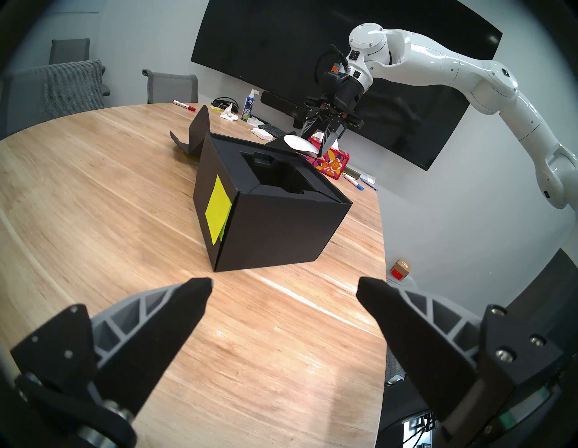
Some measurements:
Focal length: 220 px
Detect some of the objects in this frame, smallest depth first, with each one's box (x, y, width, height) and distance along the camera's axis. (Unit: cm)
1. black box: [193, 133, 159, 139], 29.5 cm
2. gray mesh chair: [142, 69, 56, 35], 99.7 cm
3. red patterned box: [302, 137, 48, 43], 100.6 cm
4. crumpled white tissue: [252, 127, 22, 14], 113.0 cm
5. large black television: [191, 0, 311, 170], 113.3 cm
6. blue spray bottle: [241, 89, 18, 32], 124.8 cm
7. black keyboard: [258, 124, 29, 14], 128.6 cm
8. small cardboard box: [390, 259, 21, 21], 152.0 cm

